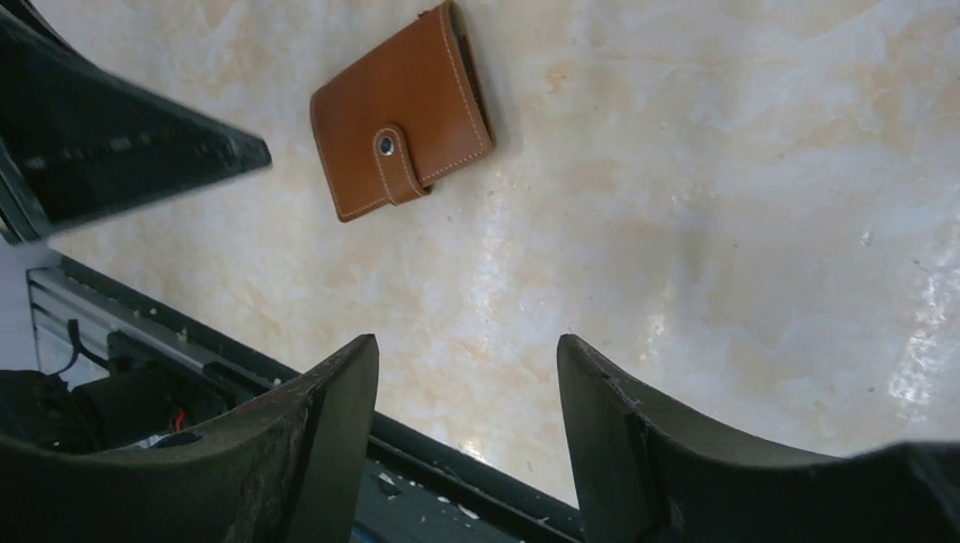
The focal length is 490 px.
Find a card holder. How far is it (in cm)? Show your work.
Position in the image: (397, 115)
Edges: (376, 47), (424, 194)
Size in the image = √((424 - 376)² + (194 - 47)²) = 155 px
Physical size ≈ 7.8 cm
Depth = focal length · physical size / size in the image = 490 · 7.8 / 155 = 24.7 cm
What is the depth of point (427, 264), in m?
0.274
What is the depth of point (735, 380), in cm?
20.3
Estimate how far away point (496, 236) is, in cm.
24.9
